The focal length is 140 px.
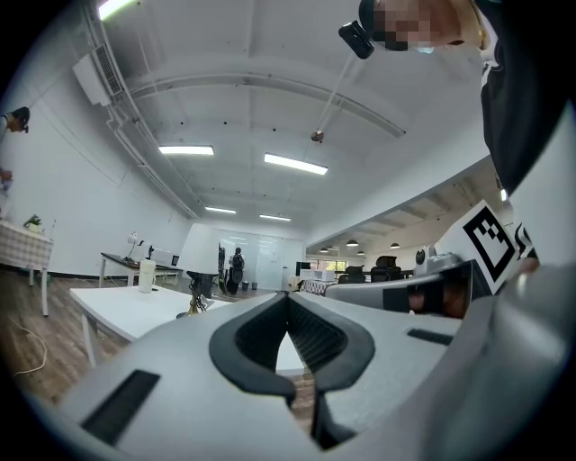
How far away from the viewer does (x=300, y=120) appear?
6.939ft

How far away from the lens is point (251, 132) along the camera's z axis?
2421 millimetres

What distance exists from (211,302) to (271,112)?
2.86 metres

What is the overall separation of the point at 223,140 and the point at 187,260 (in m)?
3.24

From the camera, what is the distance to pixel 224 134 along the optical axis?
241.3 centimetres

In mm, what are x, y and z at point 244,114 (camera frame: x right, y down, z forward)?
(-808, -2130, 2009)

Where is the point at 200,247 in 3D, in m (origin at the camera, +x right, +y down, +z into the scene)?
(-0.303, 0.061, 0.420)

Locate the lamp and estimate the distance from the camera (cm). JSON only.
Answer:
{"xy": [200, 257], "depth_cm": 41.2}

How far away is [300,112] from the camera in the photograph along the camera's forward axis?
1968 millimetres

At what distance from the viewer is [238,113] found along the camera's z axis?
1.98 m

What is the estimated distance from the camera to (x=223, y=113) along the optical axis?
1.94 meters

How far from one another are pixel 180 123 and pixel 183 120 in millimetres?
133

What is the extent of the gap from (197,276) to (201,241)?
132mm

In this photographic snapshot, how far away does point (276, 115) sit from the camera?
2052mm

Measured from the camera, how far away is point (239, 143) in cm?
269.6

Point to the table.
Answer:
[126, 305]
